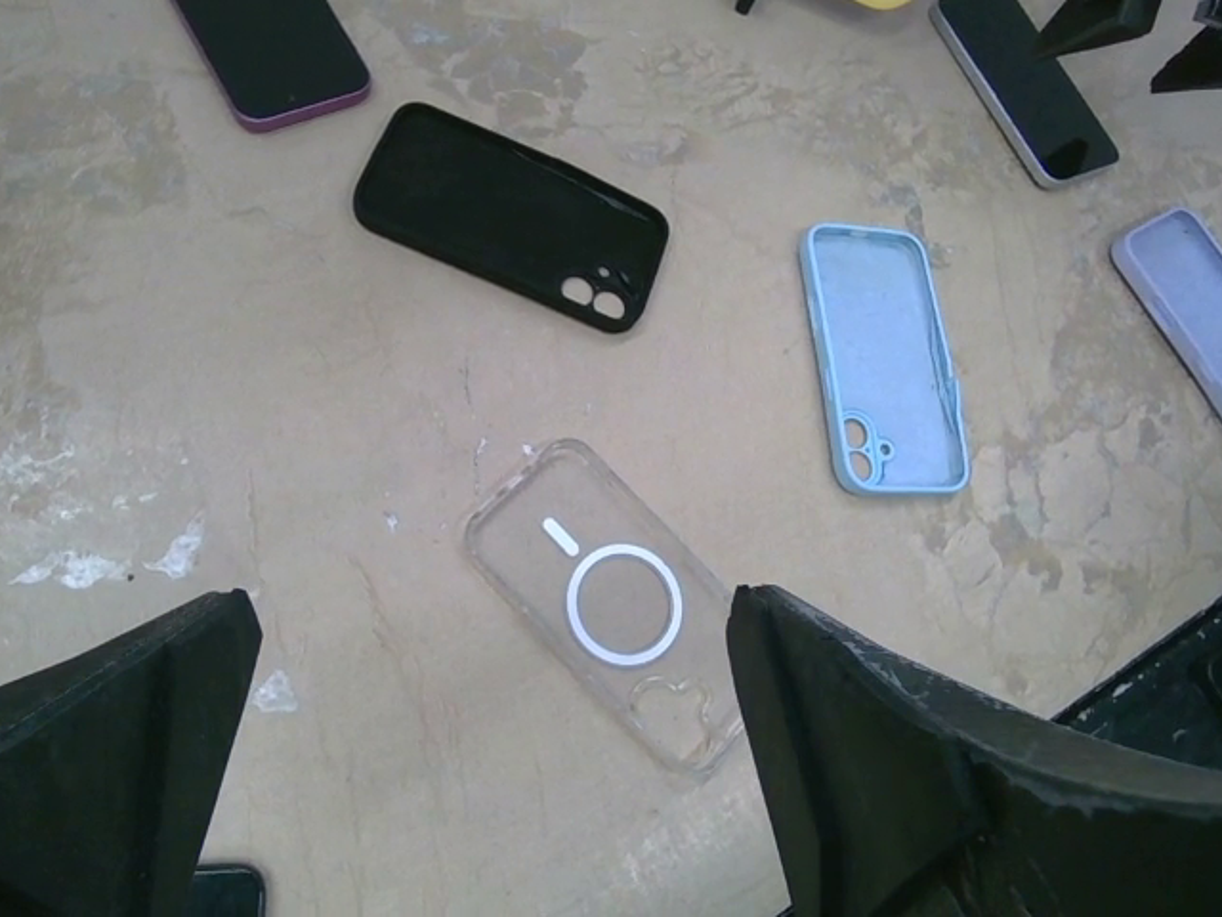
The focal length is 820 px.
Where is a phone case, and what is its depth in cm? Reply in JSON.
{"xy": [466, 195], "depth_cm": 40.7}
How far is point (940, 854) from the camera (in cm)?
7.8
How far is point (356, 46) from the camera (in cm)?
42.2
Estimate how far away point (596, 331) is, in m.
0.41
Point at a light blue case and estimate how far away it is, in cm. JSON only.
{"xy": [892, 405], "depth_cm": 43.2}
